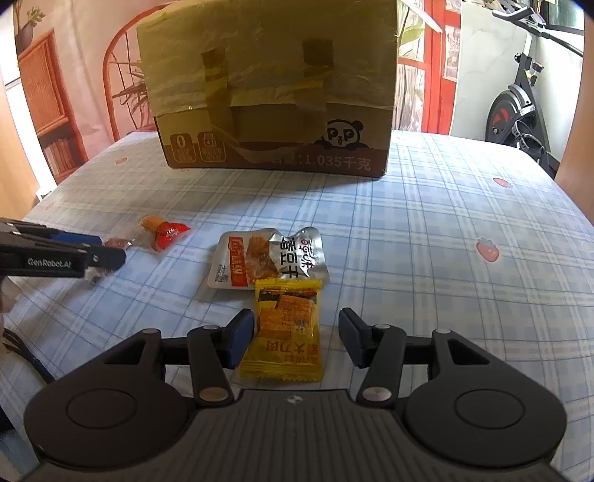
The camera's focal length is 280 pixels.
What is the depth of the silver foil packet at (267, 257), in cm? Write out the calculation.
Physical size ≈ 8.4 cm
Edge pixels: (212, 262), (323, 253)
Size in the image = √((323 − 212)² + (262 − 253)²) = 111 px
Depth = focal length × physical size ÷ size in the image = 280 × 8.4 ÷ 111 = 21.2 cm
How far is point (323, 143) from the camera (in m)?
0.28
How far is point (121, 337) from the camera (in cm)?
16.3
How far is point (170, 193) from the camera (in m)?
0.30
